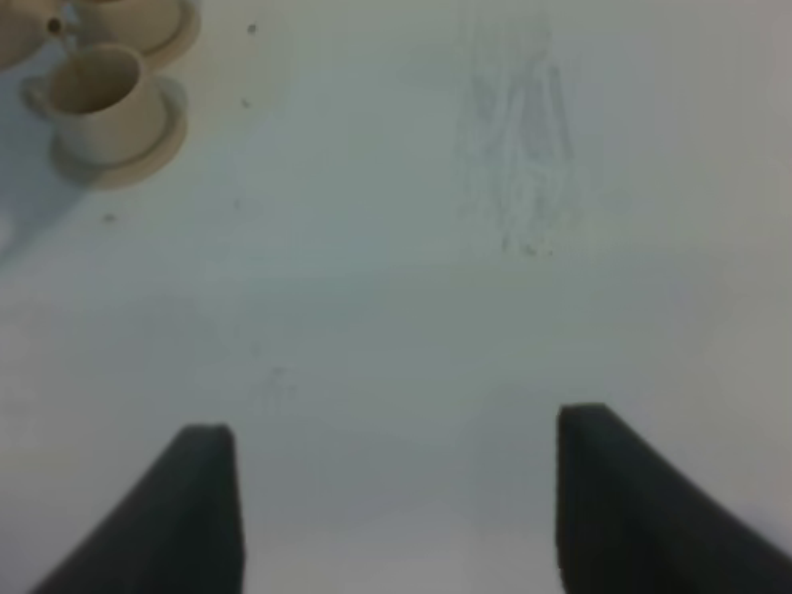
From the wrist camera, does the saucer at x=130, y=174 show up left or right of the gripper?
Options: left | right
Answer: left
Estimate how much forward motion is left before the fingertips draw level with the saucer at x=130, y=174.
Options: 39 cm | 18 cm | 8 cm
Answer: 39 cm
